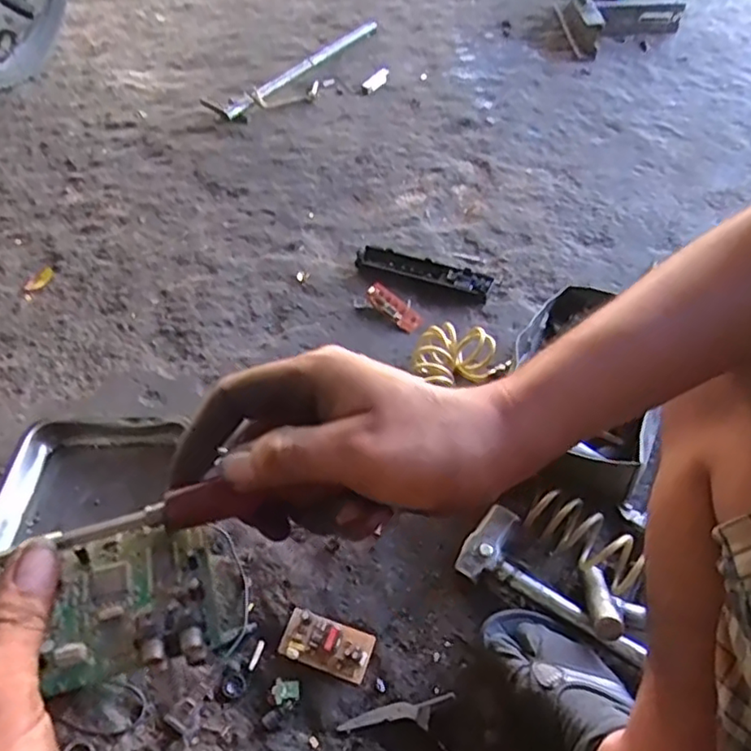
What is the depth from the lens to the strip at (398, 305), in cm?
111.7
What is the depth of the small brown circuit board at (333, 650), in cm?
75.7
